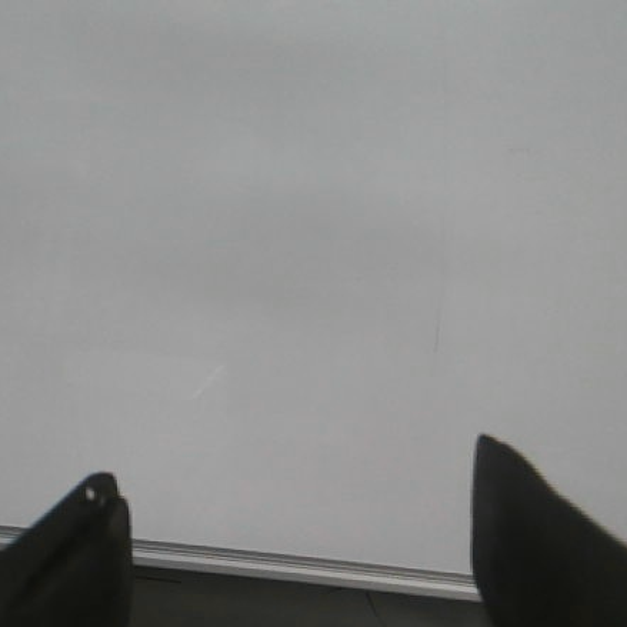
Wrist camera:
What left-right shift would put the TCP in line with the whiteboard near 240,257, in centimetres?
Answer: About 2.9 centimetres left, I think.
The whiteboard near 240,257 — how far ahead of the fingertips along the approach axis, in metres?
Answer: It's 0.232 metres.
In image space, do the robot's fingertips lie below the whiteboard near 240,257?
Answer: Yes.
